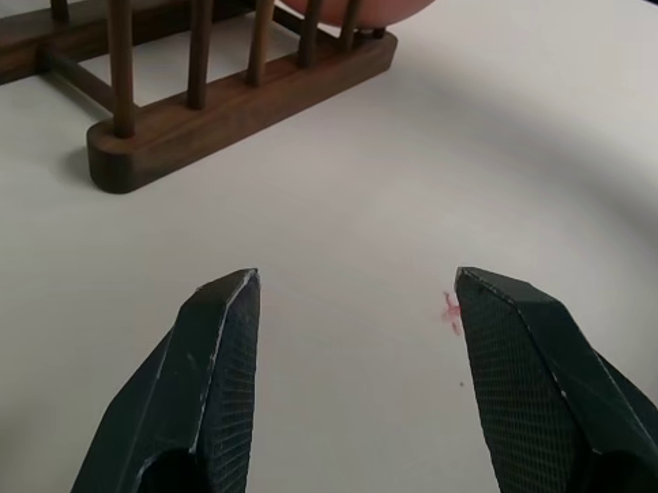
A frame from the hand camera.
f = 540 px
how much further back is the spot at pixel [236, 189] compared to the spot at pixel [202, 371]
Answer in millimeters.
164mm
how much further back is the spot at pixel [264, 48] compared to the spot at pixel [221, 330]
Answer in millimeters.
171mm
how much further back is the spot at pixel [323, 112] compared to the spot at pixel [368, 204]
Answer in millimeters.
49mm
